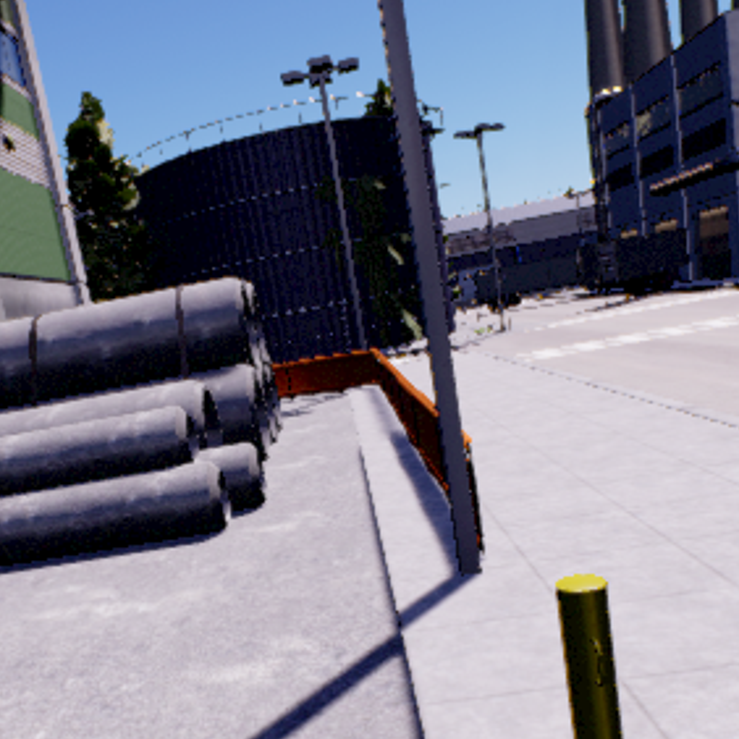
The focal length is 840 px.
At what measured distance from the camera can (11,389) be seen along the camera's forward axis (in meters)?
16.8

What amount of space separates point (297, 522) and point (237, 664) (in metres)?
4.59

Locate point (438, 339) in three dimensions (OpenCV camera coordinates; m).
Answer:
(0.54, -0.21, 7.51)

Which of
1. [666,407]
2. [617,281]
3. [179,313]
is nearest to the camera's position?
[666,407]

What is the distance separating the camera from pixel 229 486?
40.3ft

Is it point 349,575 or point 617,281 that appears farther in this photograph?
point 617,281

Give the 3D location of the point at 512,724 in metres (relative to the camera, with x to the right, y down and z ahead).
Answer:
(0.82, 2.11, 4.85)

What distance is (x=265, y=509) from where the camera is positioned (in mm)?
12280

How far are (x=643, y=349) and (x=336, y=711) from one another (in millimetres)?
22641

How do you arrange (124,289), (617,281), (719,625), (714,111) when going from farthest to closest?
(714,111) > (617,281) > (124,289) > (719,625)

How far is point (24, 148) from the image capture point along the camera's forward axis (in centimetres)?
2518

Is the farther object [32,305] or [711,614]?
[32,305]

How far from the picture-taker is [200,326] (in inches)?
663

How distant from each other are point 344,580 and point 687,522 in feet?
10.8

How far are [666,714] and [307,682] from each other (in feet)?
8.31

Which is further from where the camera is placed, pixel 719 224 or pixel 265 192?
pixel 719 224

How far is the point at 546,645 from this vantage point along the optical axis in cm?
590

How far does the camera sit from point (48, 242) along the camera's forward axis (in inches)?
1007

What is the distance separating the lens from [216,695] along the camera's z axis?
238 inches

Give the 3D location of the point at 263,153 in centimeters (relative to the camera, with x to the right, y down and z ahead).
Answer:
(-591, -1097, 4568)

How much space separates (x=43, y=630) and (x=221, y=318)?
9.48 metres

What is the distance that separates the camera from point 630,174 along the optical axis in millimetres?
73971

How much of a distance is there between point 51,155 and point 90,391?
13.1 meters
